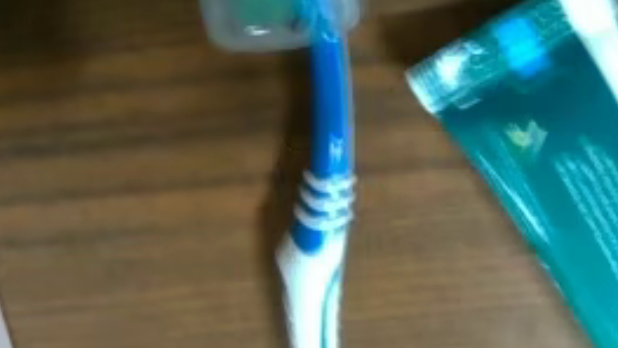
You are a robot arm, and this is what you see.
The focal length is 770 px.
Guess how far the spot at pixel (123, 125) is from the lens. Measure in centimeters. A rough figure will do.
14 centimeters
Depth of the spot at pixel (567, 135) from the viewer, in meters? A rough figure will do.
0.12 meters
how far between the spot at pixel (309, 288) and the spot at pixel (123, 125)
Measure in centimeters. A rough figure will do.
5 centimeters
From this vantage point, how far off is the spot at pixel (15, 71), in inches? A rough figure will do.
6 inches
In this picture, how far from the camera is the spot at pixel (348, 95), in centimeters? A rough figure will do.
13 centimeters
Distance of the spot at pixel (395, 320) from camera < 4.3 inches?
nope
